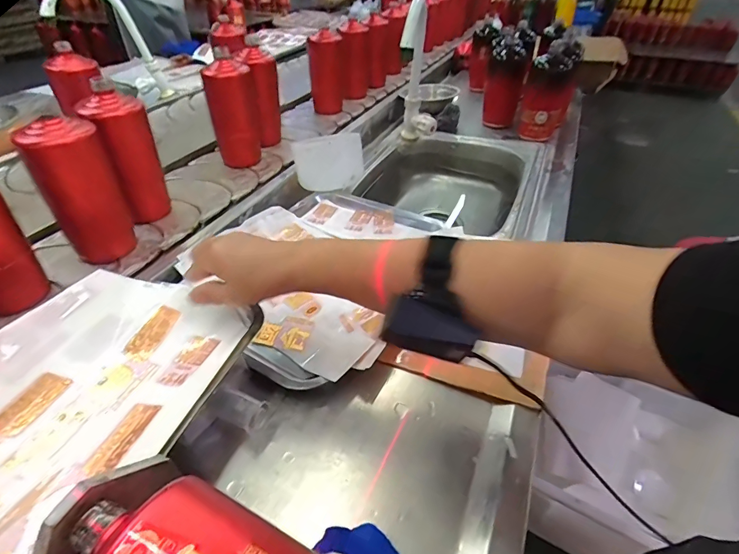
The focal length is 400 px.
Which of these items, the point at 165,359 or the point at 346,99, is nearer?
the point at 165,359

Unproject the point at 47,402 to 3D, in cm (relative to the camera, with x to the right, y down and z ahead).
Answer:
(-27.5, 10.8, 34.3)

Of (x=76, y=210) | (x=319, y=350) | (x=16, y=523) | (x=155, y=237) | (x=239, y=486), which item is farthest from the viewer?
(x=155, y=237)

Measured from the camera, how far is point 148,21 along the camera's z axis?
4.713 feet

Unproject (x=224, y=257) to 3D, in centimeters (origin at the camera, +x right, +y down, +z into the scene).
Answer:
(-12.7, -1.7, 35.0)

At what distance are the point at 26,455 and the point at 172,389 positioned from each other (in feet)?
0.349

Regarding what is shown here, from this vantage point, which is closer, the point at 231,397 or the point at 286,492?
the point at 286,492

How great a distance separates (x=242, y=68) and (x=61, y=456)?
0.644 m

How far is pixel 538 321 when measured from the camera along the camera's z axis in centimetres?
28.5

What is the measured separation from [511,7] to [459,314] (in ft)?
7.657

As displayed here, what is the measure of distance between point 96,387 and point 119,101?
1.278 ft

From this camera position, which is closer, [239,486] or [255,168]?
[239,486]

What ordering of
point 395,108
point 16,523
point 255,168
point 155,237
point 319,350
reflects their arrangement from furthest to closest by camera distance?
point 395,108, point 255,168, point 155,237, point 319,350, point 16,523

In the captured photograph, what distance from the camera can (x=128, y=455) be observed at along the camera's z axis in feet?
0.976

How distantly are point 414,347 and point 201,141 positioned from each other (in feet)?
3.094

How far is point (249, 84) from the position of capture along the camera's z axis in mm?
736

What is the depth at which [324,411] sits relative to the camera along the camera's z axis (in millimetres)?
388

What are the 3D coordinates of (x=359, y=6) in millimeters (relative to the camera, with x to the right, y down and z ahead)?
(-51, -1403, 2079)

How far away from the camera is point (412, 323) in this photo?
0.286m

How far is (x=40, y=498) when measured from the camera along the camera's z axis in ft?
0.911

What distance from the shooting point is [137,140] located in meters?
0.566

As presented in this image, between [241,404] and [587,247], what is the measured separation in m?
0.314

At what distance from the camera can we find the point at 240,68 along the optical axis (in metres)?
0.708
